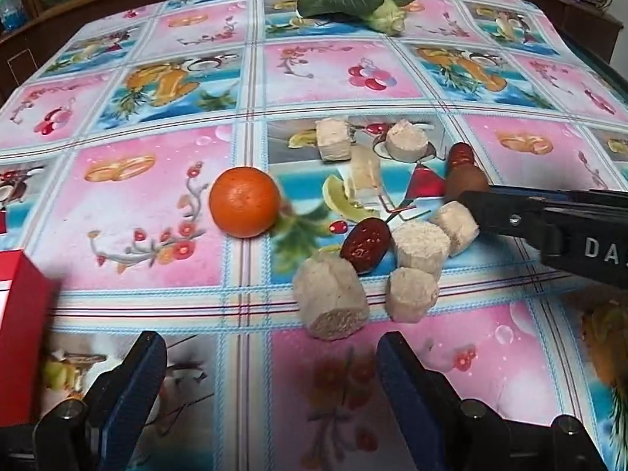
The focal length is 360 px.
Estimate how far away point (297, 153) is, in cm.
21.7
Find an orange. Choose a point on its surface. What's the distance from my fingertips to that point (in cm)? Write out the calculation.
Where the fingertips would meet: pixel (270, 335), depth ≈ 13.1 cm
Orange: pixel (244, 200), depth ≈ 16.1 cm
Forward = object depth − fingertip depth = 16.1 − 13.1 = 3.0 cm
Right of the fingertips ≈ -1.1 cm
Down from the fingertips ≈ -5.3 cm
Total distance = √(forward² + right² + down²) = √(3.0² + (-1.1)² + (-5.3)²) = 6.2 cm
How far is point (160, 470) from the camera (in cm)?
11.3
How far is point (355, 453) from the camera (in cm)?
11.3
